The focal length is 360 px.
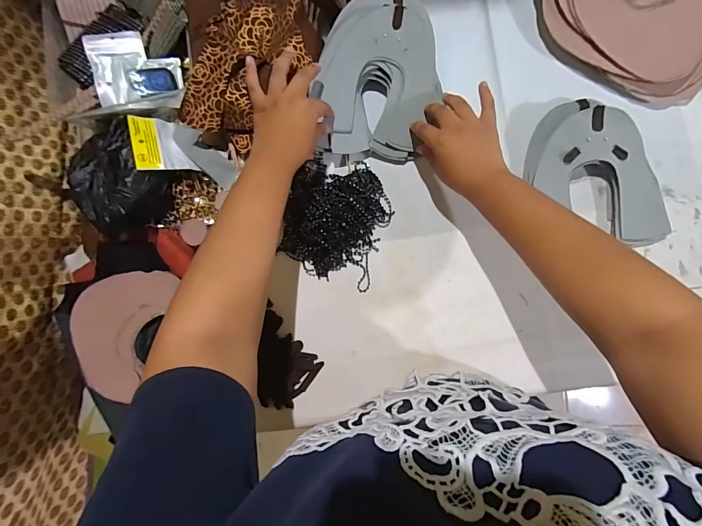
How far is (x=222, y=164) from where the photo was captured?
1.615ft

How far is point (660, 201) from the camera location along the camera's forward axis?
1.442 feet

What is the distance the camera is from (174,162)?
465 mm

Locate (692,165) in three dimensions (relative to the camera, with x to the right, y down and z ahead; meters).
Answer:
(0.438, -0.125, 0.460)

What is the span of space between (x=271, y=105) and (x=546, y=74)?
14.59 inches

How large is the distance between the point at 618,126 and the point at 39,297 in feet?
2.550

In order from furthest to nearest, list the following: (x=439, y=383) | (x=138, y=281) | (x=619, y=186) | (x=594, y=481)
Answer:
(x=138, y=281) > (x=619, y=186) > (x=439, y=383) > (x=594, y=481)

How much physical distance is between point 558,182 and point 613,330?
238 mm

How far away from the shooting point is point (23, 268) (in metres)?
0.471

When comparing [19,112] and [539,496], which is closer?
[539,496]

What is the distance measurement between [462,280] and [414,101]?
23.7cm

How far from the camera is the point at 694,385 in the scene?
222 millimetres

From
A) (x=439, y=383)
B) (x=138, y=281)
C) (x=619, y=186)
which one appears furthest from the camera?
(x=138, y=281)

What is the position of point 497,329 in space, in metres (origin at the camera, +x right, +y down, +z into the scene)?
(0.186, 0.084, 0.456)

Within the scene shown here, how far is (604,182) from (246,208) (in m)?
0.448

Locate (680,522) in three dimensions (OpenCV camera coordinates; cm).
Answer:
(13.6, 10.7, 14.8)

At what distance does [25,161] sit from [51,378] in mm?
297

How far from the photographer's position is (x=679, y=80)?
443mm

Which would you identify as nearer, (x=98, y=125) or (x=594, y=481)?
(x=594, y=481)

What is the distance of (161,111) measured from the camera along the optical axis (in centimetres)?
49.0

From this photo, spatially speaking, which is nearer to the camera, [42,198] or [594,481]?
[594,481]

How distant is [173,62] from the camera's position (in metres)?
0.494

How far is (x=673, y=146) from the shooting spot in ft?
1.521
